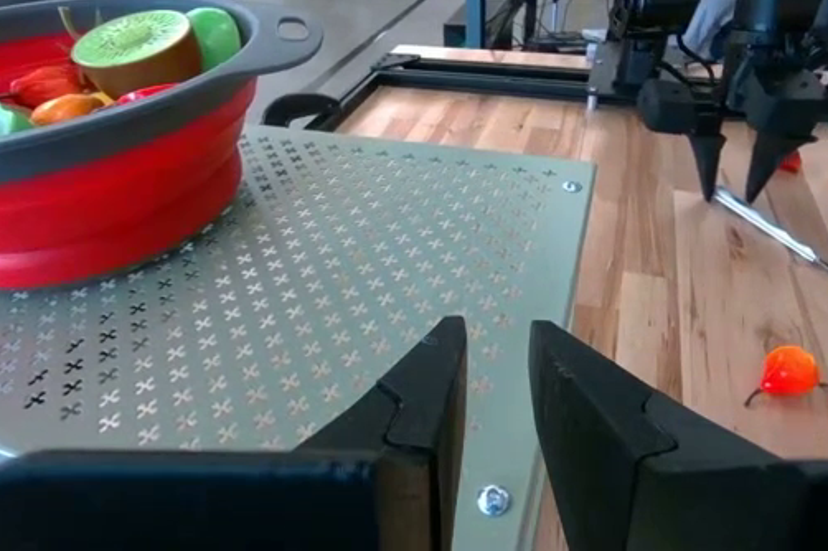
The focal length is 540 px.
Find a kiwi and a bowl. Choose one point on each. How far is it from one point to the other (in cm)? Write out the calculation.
Kiwi: at (137, 53), depth ≈ 22.4 cm
Bowl: at (56, 203), depth ≈ 18.0 cm
Offset across the image ≈ 6.8 cm
Depth offset = 22.4 - 18.0 = 4.4 cm
Distance = √(offset across the image² + depth offset²) = √(6.8² + 4.4²) = 8.1 cm
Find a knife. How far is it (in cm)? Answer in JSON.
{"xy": [738, 207], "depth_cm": 51.4}
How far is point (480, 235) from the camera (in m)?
0.246
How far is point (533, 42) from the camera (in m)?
2.692
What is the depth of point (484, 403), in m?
0.175
